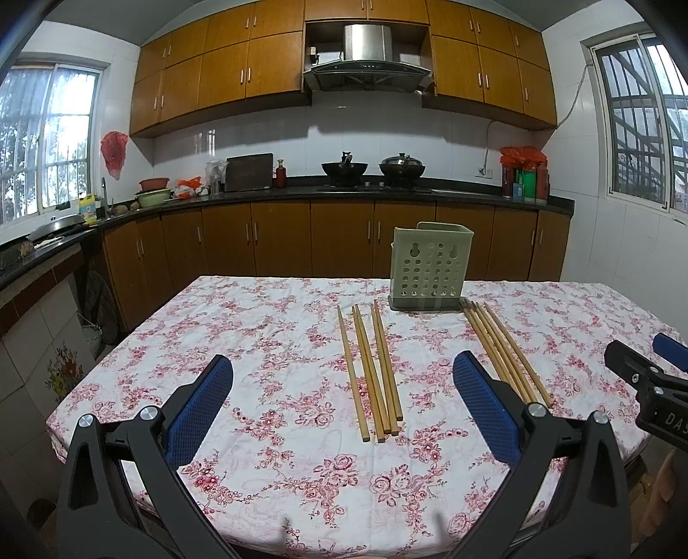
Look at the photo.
Q1. At what distance from the camera does the surface at (553,238) appear?
A1. The depth is 4.9 ft.

Q2. In terms of distance from the camera, does the surface at (388,102) exceed the surface at (228,425)? Yes or no?
A2. Yes

Q3. Given the surface at (262,228) and the surface at (343,307), return the one farther from the camera.
A3. The surface at (262,228) lies farther out.

Q4. What distance is there between the surface at (343,307) and the surface at (526,234)?
A4. It comes to 5.5 ft.

Q5. How far is the surface at (388,102) to the surface at (228,425)?
A5. They're about 7.3 ft apart.

